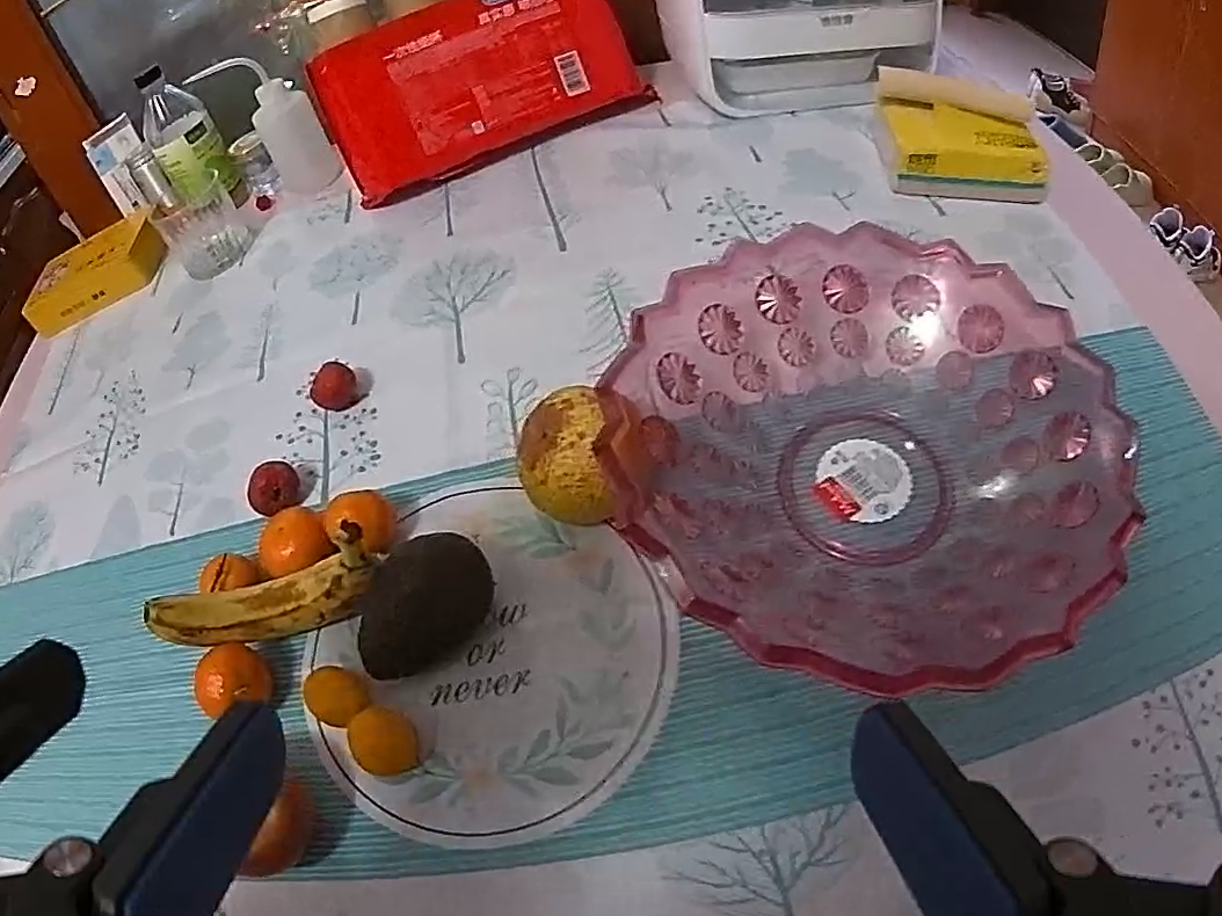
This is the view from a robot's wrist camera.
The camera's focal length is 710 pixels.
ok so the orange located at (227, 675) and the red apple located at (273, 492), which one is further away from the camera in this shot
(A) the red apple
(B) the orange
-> (A)
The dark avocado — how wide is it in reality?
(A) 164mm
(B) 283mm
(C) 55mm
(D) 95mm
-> (C)
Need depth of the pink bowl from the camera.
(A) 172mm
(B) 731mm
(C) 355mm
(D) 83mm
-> (C)
